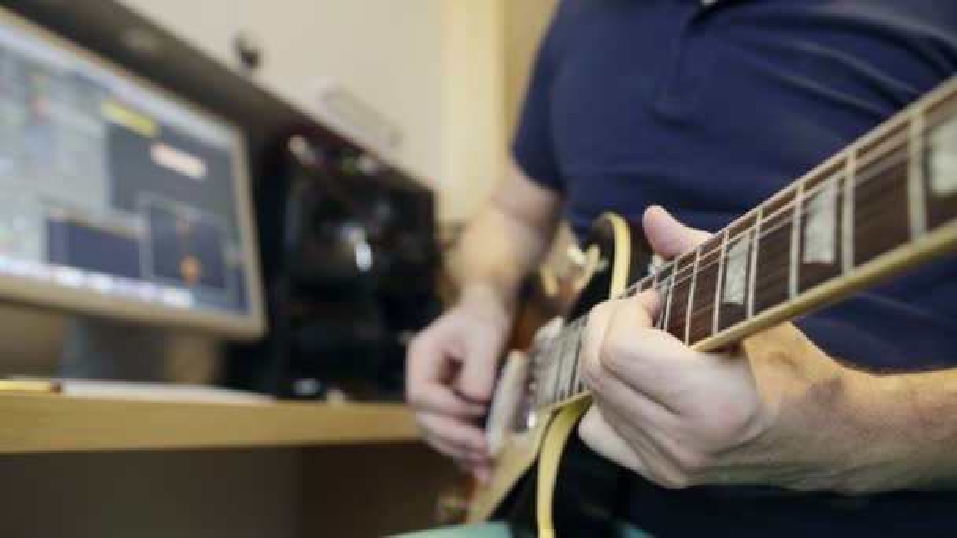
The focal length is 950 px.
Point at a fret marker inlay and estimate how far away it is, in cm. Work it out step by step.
Pixel: (822, 225)
Edges: (817, 261), (828, 180)
Size in the image = √((828 - 817)² + (261 - 180)²) = 82 px
Physical size ≈ 3.0 cm
Distance from the camera = focal length · physical size / size in the image = 950 · 3.0 / 82 = 34.8 cm
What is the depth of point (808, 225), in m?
0.352
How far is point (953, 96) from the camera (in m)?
0.304
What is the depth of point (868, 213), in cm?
32.7
